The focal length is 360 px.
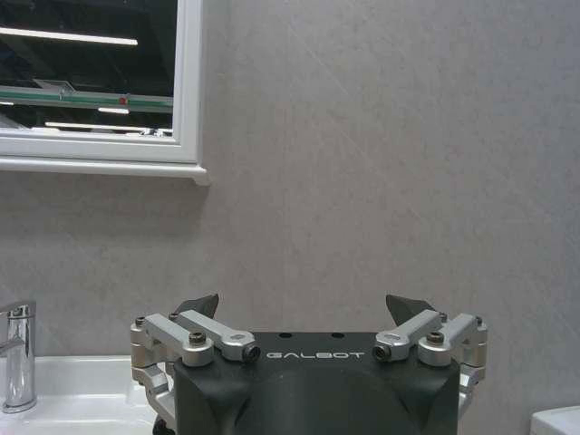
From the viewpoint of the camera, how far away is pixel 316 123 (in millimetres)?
818

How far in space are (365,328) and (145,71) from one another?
70.6 centimetres

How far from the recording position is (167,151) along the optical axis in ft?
2.160

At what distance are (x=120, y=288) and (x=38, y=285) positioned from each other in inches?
6.33

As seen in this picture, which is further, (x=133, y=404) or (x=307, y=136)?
(x=307, y=136)

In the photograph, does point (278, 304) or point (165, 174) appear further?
point (278, 304)

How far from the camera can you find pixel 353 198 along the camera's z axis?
0.818 m

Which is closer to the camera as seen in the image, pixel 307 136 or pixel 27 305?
pixel 27 305

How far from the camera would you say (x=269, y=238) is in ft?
2.579

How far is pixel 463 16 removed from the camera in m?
0.889

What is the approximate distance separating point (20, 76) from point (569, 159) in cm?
124.9

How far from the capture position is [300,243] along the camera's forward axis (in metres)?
0.795

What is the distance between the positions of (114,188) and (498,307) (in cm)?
92.6

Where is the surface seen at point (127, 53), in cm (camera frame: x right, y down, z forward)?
(-29.0, -30.5, 64.6)

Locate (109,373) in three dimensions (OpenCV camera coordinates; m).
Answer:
(-0.349, 0.307, 0.697)

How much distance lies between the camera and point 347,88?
32.84 inches

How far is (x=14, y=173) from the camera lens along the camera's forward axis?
0.726 m
